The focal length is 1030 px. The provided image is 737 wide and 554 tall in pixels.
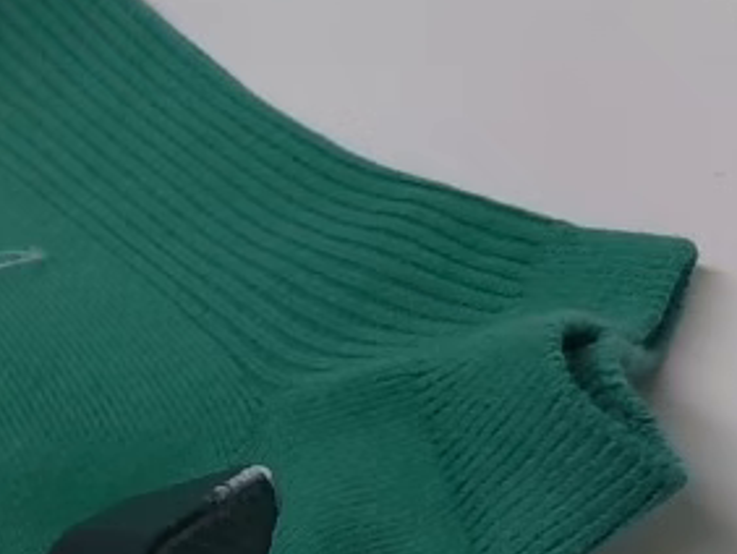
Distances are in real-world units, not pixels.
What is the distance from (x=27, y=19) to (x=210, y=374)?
0.093 metres

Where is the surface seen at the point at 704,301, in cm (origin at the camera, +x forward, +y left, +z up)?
(13.2, -4.5, -0.3)

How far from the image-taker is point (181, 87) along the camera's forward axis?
186 mm

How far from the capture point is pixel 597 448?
0.100 metres

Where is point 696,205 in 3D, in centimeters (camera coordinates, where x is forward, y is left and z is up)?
(14.4, -4.7, 1.0)

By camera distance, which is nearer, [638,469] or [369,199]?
[638,469]

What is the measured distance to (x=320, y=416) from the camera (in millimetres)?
128

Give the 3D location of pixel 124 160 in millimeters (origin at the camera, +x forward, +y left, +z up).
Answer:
(177, 39, 18)

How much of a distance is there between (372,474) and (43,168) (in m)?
0.093

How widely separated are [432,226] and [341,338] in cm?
2.1

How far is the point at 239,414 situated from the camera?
13.5 cm

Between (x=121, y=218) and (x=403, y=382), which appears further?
(x=121, y=218)

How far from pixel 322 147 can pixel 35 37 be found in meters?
0.066

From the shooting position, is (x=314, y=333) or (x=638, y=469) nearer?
(x=638, y=469)

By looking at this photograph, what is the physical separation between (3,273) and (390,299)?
0.062m

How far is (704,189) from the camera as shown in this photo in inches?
5.70

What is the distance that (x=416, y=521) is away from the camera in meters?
0.110

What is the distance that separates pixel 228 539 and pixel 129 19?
134mm

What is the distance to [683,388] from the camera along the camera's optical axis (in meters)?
0.124

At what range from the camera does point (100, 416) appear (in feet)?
0.455

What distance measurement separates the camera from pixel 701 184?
14.6 centimetres
